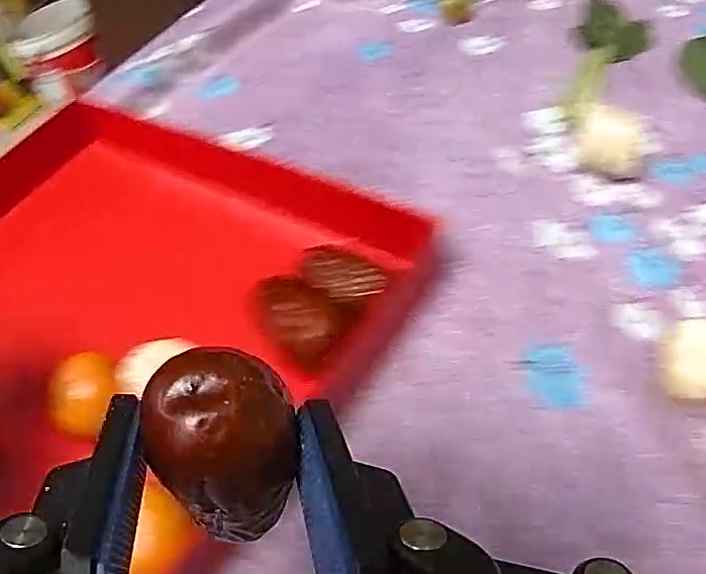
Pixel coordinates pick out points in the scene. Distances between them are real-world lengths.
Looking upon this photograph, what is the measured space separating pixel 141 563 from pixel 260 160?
0.588 ft

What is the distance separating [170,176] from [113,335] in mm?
103

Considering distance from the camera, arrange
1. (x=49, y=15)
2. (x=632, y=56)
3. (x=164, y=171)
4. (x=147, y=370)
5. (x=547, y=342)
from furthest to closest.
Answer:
(x=49, y=15), (x=632, y=56), (x=164, y=171), (x=547, y=342), (x=147, y=370)

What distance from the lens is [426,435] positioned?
0.22 metres

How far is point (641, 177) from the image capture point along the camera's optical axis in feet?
0.94

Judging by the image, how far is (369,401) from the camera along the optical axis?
23.1 centimetres

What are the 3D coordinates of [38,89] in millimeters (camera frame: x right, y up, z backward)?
(-1009, 652, -1768)

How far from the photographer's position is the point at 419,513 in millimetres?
200

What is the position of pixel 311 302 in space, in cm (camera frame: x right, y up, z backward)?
(-1.5, -0.6, -22.8)

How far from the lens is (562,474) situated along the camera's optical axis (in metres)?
0.20

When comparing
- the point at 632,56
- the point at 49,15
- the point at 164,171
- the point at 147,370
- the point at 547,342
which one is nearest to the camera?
the point at 147,370

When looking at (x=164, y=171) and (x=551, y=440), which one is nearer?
(x=551, y=440)

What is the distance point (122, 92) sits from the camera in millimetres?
377

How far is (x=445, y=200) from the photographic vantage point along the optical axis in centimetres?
29.4

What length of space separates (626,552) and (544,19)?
351 millimetres

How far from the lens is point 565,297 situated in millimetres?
250

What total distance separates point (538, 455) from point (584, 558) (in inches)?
1.63

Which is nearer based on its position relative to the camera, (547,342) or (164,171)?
(547,342)

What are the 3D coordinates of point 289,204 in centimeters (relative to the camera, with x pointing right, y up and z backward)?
(-2.9, 3.8, -28.5)

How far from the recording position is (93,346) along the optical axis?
0.25 m

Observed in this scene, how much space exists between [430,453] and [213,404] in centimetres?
12.5

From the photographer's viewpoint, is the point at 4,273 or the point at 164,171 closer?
the point at 4,273

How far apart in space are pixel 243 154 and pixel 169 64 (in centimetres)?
16.3
